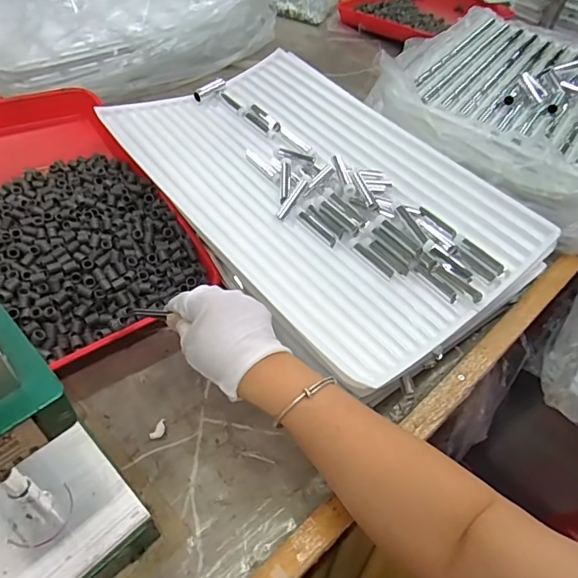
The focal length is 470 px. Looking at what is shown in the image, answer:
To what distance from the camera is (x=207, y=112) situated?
0.67 meters

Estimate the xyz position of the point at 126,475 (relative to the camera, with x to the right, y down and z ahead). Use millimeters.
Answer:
(-150, 172, 438)

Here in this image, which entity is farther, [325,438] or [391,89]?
[391,89]

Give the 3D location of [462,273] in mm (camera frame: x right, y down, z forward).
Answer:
(187, -17, 510)

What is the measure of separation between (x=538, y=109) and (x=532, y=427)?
1.875ft

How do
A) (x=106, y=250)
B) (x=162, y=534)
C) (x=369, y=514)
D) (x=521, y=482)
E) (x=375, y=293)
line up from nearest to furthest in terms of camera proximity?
(x=369, y=514), (x=162, y=534), (x=375, y=293), (x=106, y=250), (x=521, y=482)

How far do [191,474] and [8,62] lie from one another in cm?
67.8

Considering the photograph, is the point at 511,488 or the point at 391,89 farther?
the point at 511,488

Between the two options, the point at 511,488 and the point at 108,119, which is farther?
the point at 511,488

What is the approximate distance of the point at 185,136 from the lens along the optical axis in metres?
0.62

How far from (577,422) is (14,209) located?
0.85 metres

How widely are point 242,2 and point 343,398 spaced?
2.786ft

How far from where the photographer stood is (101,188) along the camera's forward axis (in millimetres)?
605

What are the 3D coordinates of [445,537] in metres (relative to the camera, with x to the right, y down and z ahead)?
(0.108, 0.171, 0.326)

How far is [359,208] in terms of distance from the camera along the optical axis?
1.841 feet

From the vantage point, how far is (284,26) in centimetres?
112.7

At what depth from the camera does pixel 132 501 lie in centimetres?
38.2

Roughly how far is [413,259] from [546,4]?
36.12 inches

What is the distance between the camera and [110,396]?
489 mm

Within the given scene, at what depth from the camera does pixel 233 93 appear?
70.0 cm

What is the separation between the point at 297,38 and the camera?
110.5 centimetres

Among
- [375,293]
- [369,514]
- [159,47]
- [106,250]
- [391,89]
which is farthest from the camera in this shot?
[159,47]

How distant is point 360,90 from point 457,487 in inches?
29.68
